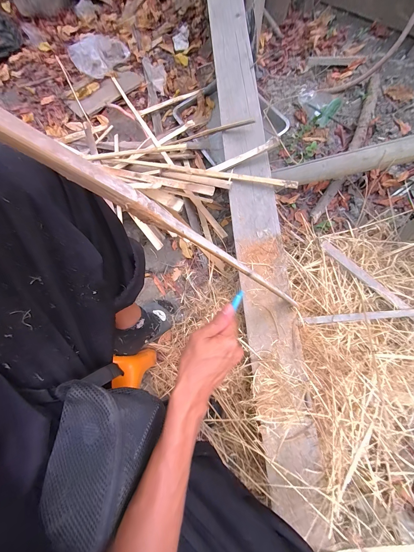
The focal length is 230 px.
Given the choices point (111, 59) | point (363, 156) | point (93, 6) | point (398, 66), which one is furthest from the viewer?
point (93, 6)

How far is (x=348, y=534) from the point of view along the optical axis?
0.500 m

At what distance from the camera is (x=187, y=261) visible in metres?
0.752

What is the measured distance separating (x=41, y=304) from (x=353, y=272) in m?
0.659

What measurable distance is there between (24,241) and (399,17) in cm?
144.4

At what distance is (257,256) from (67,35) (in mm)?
1574

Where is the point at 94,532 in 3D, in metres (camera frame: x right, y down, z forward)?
(-0.118, 0.269, 0.241)

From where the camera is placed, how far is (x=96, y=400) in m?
0.277

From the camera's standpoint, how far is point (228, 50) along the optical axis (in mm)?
684

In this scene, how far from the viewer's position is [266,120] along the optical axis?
0.642 m

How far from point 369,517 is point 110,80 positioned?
1.692 meters

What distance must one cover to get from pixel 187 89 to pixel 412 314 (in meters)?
1.156

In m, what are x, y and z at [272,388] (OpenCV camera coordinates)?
(0.134, 0.231, 0.470)

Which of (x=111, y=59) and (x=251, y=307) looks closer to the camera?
(x=251, y=307)

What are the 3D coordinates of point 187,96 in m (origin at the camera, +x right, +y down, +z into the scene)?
(-0.082, -0.751, 0.957)

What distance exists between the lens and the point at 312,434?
445mm

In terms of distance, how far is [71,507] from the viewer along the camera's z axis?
0.245 meters

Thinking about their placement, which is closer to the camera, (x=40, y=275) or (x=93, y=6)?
(x=40, y=275)

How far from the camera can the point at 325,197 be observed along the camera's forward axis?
2.436ft

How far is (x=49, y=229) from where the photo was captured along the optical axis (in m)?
0.235

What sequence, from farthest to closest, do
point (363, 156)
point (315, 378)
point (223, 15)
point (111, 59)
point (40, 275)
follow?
point (111, 59)
point (223, 15)
point (363, 156)
point (315, 378)
point (40, 275)

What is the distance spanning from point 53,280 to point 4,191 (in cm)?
10.0

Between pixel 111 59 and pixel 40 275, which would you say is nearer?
pixel 40 275
